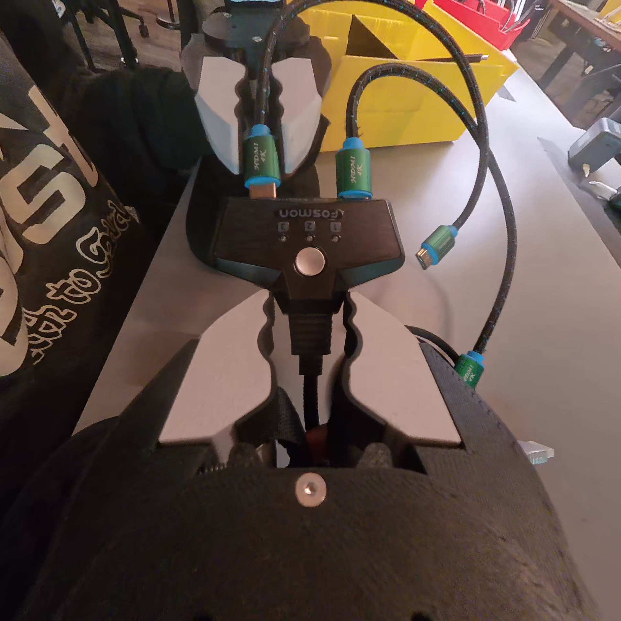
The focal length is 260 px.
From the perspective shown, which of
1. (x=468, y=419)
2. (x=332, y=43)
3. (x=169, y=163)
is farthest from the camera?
(x=332, y=43)

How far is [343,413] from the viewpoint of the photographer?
7.9 cm

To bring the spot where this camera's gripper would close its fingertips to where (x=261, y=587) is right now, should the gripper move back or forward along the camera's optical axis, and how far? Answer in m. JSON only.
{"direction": "back", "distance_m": 0.106}

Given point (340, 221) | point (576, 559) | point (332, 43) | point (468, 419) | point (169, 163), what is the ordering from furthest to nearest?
point (332, 43)
point (169, 163)
point (576, 559)
point (340, 221)
point (468, 419)

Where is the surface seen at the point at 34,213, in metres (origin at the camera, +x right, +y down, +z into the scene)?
(-0.209, -0.074, 0.198)

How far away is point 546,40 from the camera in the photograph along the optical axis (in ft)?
11.277

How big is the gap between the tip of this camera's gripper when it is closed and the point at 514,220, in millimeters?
194

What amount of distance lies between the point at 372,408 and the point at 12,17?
403mm

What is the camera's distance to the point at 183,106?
10.03 inches

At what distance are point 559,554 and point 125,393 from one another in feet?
0.682

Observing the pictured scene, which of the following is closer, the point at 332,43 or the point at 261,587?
the point at 261,587

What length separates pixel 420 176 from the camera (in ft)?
1.204

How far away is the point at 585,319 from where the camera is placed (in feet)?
0.967

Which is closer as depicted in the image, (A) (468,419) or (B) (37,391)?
(A) (468,419)

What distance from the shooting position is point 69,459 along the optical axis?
138 millimetres

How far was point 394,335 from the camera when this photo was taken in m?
0.096

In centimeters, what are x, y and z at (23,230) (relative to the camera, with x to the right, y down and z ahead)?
(-21.4, -6.0, 19.5)

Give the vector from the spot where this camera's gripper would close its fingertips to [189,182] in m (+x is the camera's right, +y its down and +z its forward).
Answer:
(-0.126, -0.125, 0.128)

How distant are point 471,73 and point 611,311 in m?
0.328

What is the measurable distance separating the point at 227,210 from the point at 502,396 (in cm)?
26.1

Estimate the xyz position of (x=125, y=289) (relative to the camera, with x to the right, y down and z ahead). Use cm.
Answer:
(-17.6, -2.0, 24.8)

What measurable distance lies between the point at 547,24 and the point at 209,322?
5.336 meters

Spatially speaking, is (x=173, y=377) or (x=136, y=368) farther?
(x=136, y=368)

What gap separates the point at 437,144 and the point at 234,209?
0.437 metres

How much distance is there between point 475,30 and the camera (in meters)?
0.552

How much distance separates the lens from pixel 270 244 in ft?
0.424

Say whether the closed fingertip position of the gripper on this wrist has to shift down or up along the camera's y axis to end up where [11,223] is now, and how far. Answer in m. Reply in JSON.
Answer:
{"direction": "up", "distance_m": 0.055}
